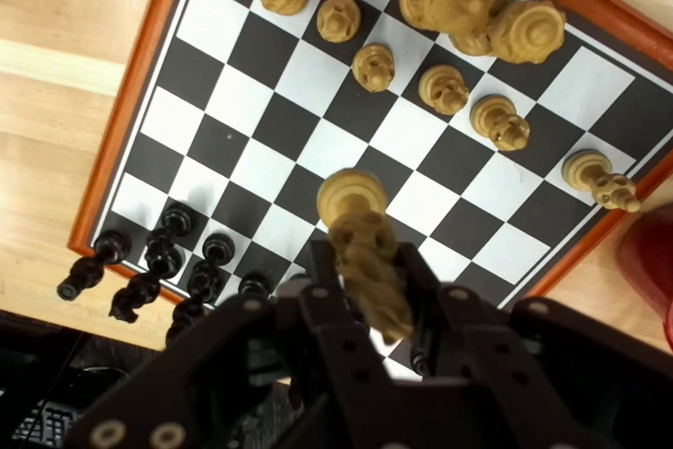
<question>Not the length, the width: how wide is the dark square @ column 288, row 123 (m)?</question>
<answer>0.038 meters.</answer>
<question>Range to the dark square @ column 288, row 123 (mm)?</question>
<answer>336 millimeters.</answer>
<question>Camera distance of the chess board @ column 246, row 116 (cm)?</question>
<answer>34.0 centimeters.</answer>
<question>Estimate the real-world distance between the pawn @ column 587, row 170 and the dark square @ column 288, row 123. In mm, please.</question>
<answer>203 millimeters.</answer>
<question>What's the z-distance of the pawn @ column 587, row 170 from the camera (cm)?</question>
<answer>30.1 centimeters.</answer>
